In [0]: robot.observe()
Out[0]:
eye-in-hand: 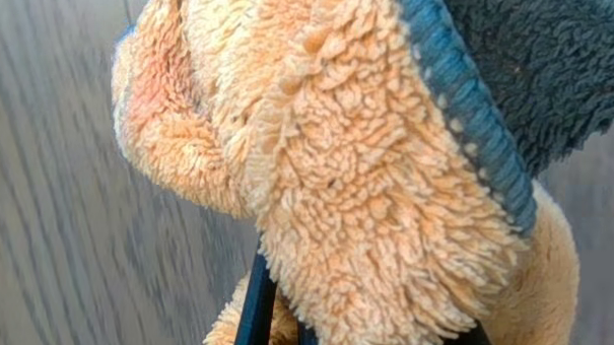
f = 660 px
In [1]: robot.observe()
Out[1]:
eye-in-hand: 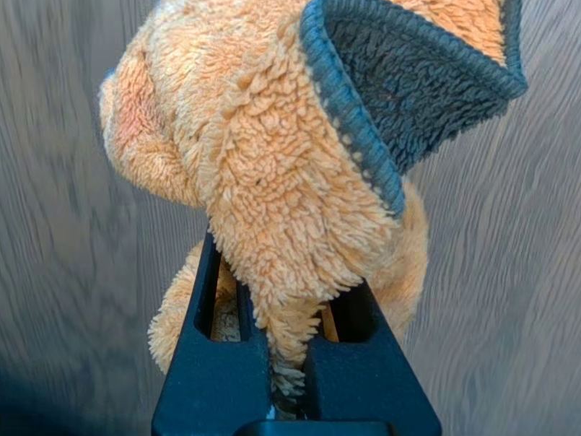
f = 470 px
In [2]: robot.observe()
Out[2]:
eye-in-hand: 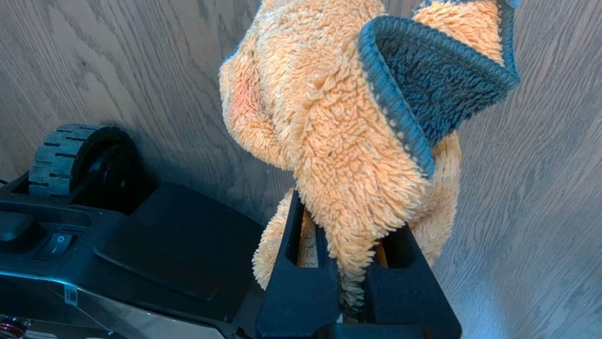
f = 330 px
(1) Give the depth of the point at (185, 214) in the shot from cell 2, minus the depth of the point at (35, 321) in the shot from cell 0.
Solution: 60 millimeters.
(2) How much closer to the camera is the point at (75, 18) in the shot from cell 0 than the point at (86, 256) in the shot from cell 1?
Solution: 88 millimeters.
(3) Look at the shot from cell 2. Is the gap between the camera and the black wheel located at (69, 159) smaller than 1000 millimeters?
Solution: Yes.
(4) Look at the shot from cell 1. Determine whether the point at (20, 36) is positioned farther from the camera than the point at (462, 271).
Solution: No.
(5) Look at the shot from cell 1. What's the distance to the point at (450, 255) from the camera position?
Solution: 454 millimeters.
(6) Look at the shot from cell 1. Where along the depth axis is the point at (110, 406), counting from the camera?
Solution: 507 millimeters.
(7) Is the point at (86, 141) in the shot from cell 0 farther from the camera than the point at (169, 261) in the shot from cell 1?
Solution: No.
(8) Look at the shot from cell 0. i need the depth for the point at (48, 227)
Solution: 376 millimeters.
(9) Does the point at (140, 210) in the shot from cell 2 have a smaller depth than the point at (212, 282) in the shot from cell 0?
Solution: No.
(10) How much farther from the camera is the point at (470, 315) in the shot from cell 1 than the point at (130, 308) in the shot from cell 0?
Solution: 110 millimeters.
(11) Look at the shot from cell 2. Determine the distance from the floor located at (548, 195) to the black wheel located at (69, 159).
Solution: 615 millimeters.
